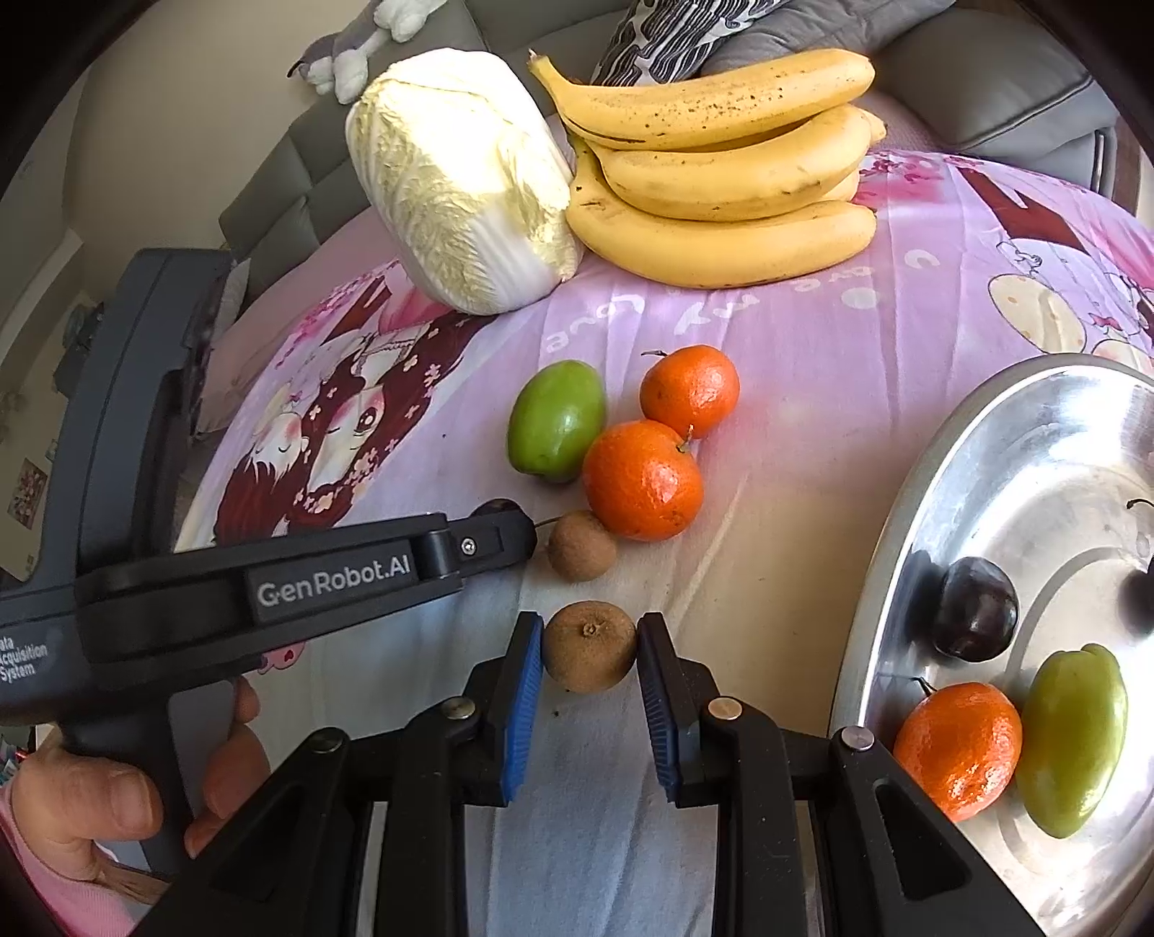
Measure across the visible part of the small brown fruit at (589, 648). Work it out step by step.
True size ≈ 2.4 cm
Edges: (589, 601), (589, 692)
Size in the image = 692 - 601 = 91 px
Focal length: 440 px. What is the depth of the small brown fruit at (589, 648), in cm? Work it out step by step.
Depth = focal length × true size / size in the image = 440 × 2.4 / 91 = 11.6 cm
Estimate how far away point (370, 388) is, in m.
0.29
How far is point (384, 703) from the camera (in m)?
0.16
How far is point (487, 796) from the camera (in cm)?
6.3
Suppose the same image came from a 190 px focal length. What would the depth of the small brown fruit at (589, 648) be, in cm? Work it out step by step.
Depth = focal length × true size / size in the image = 190 × 2.4 / 91 = 5.0 cm
